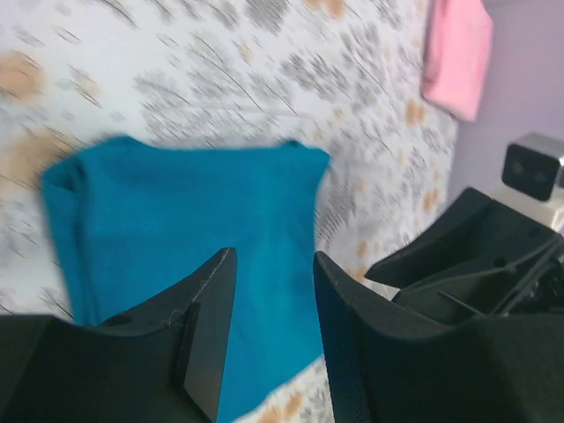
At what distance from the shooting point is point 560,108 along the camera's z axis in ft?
1.964

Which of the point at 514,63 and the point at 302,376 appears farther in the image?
the point at 514,63

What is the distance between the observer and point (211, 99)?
9.13 inches

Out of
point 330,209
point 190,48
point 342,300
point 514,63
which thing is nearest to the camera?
point 342,300

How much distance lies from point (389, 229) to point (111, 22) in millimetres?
421

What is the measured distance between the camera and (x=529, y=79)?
62.8 cm

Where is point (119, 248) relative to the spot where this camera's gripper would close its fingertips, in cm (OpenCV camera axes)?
(-8.5, 0.1, 4.2)

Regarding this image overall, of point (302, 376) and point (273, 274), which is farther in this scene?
point (302, 376)

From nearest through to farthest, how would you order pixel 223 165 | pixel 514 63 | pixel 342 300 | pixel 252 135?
pixel 342 300, pixel 223 165, pixel 252 135, pixel 514 63

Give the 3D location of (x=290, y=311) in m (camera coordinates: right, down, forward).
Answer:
(0.014, 0.089, 0.318)

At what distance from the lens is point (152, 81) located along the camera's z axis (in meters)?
0.199

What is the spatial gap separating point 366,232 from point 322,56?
8.60 inches

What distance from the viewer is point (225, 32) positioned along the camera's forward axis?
231mm

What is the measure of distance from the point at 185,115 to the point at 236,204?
72mm

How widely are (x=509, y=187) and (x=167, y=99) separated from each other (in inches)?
10.56

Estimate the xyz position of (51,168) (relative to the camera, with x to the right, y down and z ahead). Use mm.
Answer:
(-109, -22, 166)

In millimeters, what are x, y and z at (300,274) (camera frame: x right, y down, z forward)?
(24, 56, 322)

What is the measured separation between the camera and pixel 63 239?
0.567 feet

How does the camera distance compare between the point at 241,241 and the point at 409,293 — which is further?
the point at 241,241

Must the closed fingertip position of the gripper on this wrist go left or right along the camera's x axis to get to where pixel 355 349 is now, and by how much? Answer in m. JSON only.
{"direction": "right", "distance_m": 0.017}

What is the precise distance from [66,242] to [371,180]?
343 millimetres

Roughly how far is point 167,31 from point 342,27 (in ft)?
0.645

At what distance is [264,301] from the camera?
288mm

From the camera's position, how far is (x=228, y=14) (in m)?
0.231

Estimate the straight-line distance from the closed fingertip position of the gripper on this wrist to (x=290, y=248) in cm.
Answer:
16.4

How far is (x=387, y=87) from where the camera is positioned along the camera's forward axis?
422 millimetres

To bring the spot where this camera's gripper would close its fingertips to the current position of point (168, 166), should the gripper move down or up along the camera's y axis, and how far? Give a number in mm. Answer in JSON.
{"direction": "up", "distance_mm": 47}
